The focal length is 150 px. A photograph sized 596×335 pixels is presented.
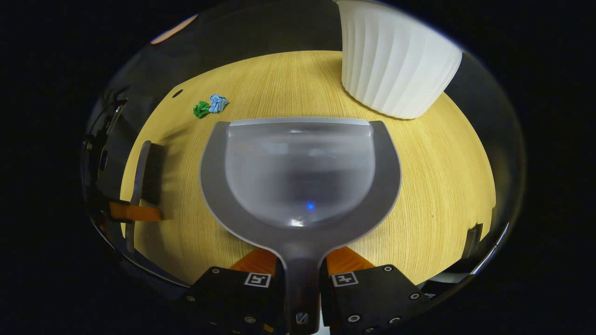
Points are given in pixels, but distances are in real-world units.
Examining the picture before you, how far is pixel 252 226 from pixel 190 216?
0.117 metres

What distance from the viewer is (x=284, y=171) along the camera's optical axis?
0.524ft

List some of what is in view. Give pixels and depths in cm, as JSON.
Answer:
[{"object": "dustpan", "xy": [300, 186], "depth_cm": 15.5}]

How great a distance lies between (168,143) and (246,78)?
248mm

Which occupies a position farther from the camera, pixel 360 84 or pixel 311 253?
pixel 360 84

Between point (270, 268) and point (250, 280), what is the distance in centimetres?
2.2

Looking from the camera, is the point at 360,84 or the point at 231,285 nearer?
the point at 231,285

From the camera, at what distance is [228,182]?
0.503ft

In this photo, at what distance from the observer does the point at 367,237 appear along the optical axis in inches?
5.64

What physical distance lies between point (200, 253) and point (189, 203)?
8.2 centimetres

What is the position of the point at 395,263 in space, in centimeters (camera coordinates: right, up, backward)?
(11.7, -10.8, -12.6)

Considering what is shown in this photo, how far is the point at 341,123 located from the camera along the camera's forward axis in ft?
0.502

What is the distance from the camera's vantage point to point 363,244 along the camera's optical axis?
14.2cm

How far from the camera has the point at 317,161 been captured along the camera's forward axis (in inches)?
6.31

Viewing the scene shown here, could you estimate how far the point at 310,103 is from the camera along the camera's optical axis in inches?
8.56

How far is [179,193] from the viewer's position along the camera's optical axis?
0.187 meters

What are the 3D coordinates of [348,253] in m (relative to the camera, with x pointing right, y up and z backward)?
(0.041, -0.061, -0.100)

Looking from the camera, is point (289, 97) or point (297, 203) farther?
point (289, 97)
